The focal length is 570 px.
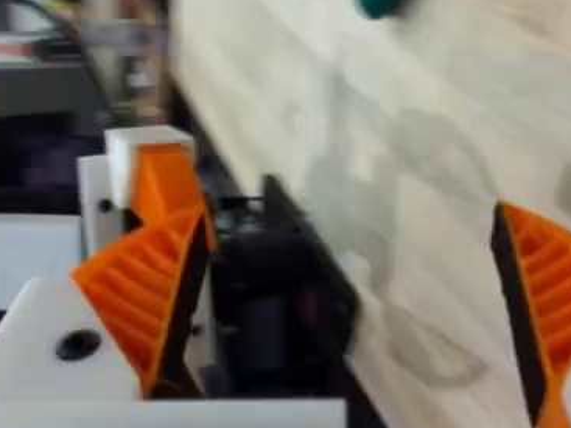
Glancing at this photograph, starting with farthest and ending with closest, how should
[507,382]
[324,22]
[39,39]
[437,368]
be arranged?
[39,39] → [324,22] → [437,368] → [507,382]

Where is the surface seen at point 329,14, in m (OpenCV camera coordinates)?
(0.034, -0.155, 0.435)

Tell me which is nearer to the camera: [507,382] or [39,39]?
[507,382]

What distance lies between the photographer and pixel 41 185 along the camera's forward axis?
1236mm

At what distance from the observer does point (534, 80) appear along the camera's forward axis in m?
0.260

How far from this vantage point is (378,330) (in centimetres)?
43.3

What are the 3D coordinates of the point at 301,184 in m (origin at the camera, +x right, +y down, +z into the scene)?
(0.015, -0.027, 0.525)

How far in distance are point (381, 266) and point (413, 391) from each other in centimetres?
9.0

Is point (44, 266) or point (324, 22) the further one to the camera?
point (324, 22)

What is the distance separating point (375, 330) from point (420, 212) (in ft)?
0.395

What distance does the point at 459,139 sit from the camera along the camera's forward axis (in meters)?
0.315

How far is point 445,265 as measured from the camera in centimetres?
34.5

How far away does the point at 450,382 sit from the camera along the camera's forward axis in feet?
1.182

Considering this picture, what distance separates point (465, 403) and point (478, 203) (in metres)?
0.130

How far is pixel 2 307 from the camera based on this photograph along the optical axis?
35.6 cm

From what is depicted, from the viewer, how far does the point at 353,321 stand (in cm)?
45.6

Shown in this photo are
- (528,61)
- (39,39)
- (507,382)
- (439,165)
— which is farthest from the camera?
(39,39)

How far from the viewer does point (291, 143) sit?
53.2cm

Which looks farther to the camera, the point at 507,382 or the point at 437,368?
the point at 437,368

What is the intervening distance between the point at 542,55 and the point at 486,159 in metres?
0.064

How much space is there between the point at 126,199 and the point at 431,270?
189mm

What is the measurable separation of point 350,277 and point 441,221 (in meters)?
0.135

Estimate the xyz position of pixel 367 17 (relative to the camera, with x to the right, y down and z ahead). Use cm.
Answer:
(5.2, -12.5, 35.4)
